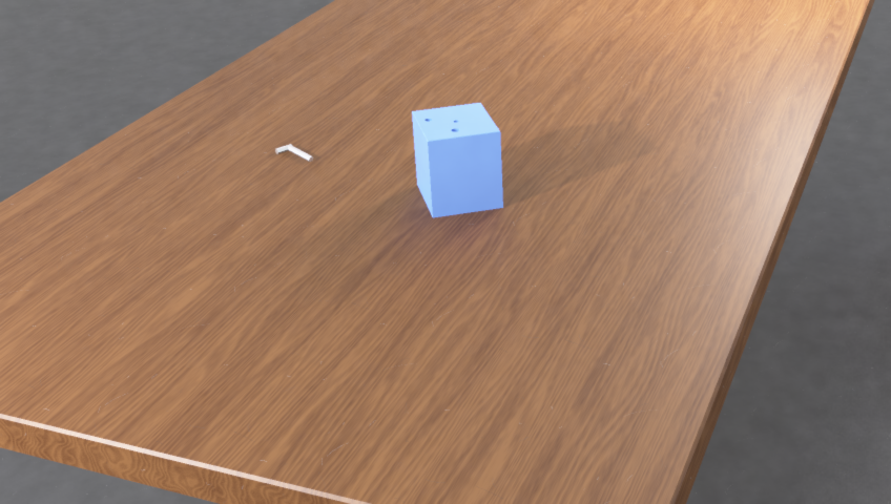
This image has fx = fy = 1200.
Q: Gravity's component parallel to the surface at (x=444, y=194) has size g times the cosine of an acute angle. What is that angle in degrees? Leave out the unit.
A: 0
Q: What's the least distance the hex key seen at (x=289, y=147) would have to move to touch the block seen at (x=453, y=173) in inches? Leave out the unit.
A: 4.7
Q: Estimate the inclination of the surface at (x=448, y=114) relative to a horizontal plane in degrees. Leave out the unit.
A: 0
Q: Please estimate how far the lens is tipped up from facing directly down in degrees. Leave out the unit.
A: 62
